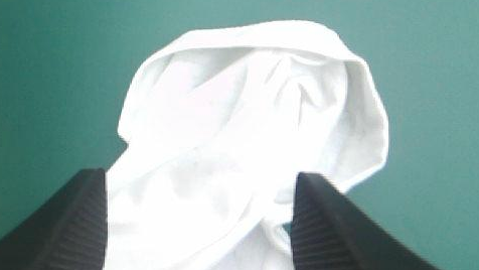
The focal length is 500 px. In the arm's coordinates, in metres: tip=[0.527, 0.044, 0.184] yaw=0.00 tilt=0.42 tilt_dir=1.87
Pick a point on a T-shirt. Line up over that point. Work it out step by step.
T-shirt: pixel (246, 110)
Spot straight below the gripper: (224, 158)
Gap right in the picture: about 0.009 m
Gap up in the picture: about 0.021 m
Picture right, in the arm's axes = (cos(yaw), sin(yaw)) = (cos(0.00), sin(0.00)) = (1.000, 0.000)
Picture up, in the arm's axes = (-sin(yaw), cos(yaw)) = (0.000, 1.000)
Move = gap right * picture right + gap up * picture up = 0.009 * (1.000, 0.000) + 0.021 * (0.000, 1.000) = (0.009, 0.021) m
New position = tip + move = (0.527, 0.044) + (0.009, 0.021) = (0.536, 0.065) m
Length of the move = sqrt(0.009^2 + 0.021^2) = 0.023 m
Already lined up (within 0.02 m)? 0.023 >= 0.02, so no
